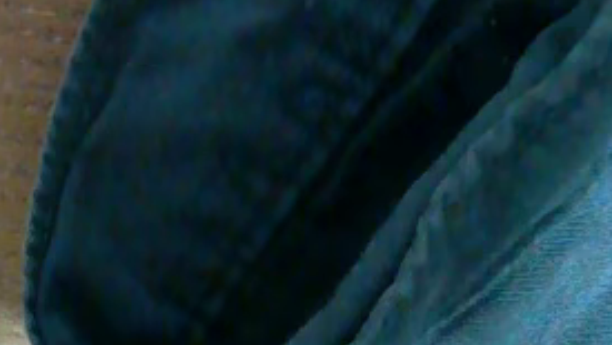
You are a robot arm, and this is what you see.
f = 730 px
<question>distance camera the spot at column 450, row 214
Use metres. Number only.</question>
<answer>0.109</answer>
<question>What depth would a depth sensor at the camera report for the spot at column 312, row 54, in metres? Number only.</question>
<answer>0.101</answer>
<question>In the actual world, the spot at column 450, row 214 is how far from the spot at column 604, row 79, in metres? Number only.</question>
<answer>0.028</answer>
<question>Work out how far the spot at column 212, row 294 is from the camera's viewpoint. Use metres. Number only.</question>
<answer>0.103</answer>
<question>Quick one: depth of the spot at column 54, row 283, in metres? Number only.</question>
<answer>0.098</answer>
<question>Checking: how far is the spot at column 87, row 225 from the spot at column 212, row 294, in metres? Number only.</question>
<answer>0.020</answer>
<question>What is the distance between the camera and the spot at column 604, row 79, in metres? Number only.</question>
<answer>0.111</answer>
